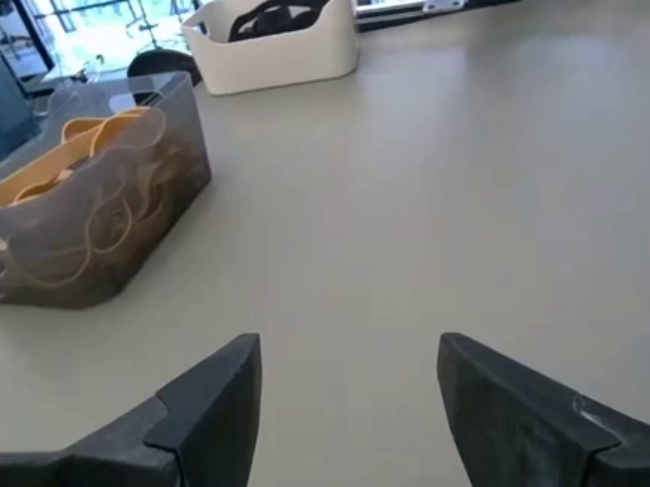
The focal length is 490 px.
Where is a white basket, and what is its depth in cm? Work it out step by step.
Pixel: (308, 54)
Edge pixels: (191, 51), (354, 30)
Span in pixels = sqrt((354 - 191)**2 + (51 - 30)**2) = 164 px
True span ~ 18.2 cm
Depth = focal length * true span / span in pixels = 490 * 18.2 / 164 = 54.4 cm
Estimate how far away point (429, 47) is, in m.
0.535
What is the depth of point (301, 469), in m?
0.196
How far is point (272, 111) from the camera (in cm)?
48.8
